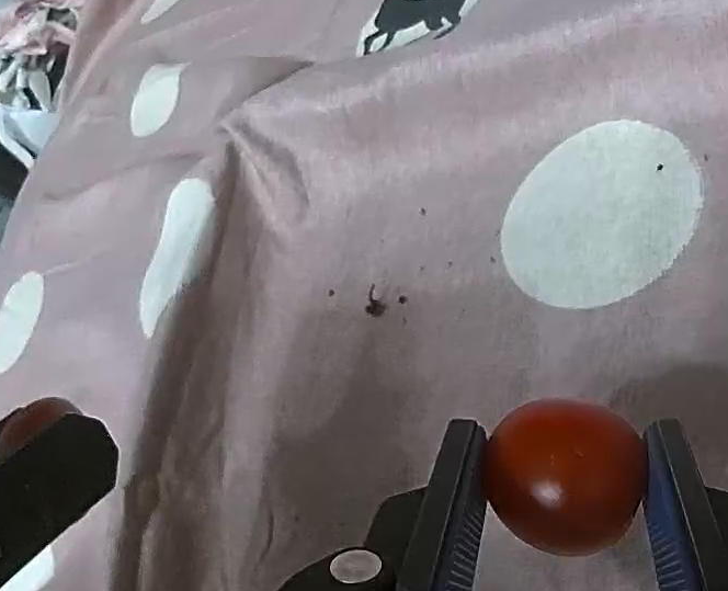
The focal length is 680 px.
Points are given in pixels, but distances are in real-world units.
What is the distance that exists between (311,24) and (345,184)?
14.7 centimetres

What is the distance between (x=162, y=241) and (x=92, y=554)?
144mm

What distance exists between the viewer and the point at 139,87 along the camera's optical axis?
0.448 m

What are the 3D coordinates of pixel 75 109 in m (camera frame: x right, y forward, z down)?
(-0.256, 0.528, -0.149)

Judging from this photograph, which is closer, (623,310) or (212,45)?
(623,310)

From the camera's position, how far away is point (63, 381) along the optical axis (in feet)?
1.108

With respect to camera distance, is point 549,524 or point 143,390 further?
point 143,390

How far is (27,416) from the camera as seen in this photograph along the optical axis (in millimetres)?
147

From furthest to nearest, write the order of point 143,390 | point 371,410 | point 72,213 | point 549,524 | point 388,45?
1. point 72,213
2. point 388,45
3. point 143,390
4. point 371,410
5. point 549,524

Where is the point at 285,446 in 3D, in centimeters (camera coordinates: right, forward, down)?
(-2.9, 23.0, 5.1)

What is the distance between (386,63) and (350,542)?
0.177 meters

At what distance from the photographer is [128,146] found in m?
0.424

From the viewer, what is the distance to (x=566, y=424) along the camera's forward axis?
10.8cm

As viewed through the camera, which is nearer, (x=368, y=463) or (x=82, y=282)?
(x=368, y=463)

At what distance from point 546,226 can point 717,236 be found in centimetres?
5.7

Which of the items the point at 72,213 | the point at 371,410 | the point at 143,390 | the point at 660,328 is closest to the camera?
the point at 660,328

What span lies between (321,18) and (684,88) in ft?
0.767

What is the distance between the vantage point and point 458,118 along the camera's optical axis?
0.244 metres

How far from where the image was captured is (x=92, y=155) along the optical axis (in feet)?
1.477

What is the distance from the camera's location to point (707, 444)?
14.8 cm

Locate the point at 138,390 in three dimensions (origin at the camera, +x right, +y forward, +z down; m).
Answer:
(-0.087, 0.245, 0.035)

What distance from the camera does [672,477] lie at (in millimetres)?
93

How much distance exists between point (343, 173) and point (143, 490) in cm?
14.6
